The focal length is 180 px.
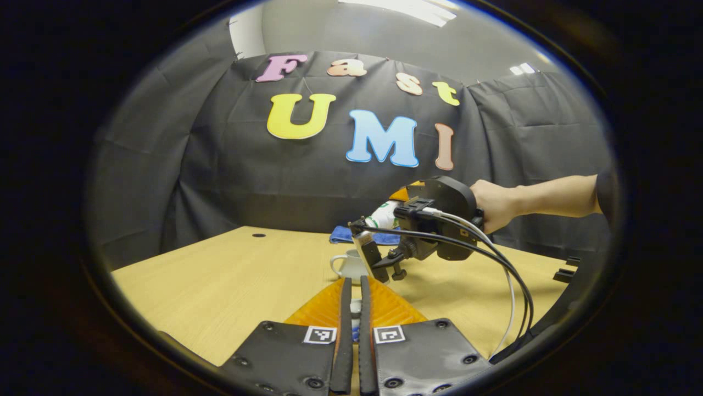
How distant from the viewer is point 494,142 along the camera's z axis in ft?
2.761

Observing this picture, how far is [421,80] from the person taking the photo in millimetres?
891

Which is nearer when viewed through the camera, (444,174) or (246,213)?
(246,213)

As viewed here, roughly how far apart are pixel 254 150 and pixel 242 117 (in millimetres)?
256

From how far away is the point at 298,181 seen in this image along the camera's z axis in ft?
2.678

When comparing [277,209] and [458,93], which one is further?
[458,93]

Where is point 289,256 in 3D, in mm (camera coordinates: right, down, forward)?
(-198, 189, 503)

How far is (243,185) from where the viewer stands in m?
0.761

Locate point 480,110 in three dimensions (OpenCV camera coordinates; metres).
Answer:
(0.994, -0.812, 0.899)

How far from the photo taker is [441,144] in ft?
2.954

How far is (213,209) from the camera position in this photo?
0.733 metres

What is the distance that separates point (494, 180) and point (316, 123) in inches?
44.73

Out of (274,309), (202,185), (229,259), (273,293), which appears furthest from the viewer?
(202,185)

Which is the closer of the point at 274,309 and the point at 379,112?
the point at 274,309

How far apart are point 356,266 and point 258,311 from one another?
0.765 feet

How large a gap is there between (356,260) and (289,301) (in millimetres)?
176

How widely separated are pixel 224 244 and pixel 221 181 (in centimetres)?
43.7

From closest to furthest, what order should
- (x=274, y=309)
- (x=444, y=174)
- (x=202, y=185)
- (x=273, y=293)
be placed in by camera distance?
(x=274, y=309) < (x=273, y=293) < (x=202, y=185) < (x=444, y=174)

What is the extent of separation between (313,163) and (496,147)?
1181 mm

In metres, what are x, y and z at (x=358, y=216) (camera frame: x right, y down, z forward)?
(0.028, 0.076, 0.870)

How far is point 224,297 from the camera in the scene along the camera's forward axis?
0.213m

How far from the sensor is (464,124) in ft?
3.006

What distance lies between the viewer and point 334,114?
2.733 ft
